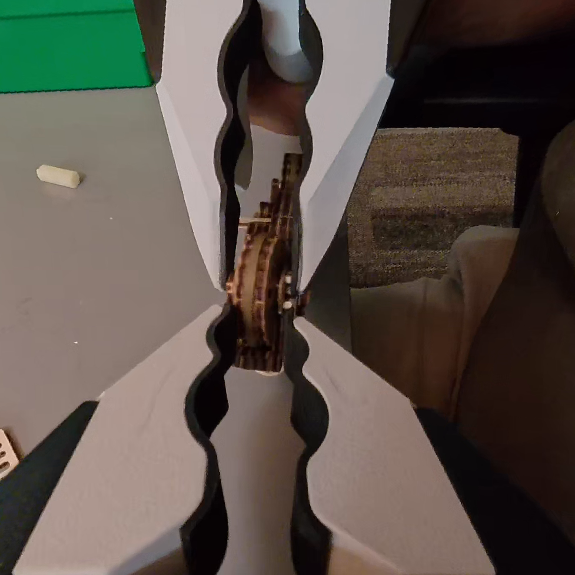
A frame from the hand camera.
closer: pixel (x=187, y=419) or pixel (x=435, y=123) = Pixel (x=187, y=419).
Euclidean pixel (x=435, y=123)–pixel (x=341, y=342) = 6.3 in.
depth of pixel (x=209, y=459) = 3.0 in.
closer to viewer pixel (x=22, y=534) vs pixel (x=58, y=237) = Pixel (x=22, y=534).
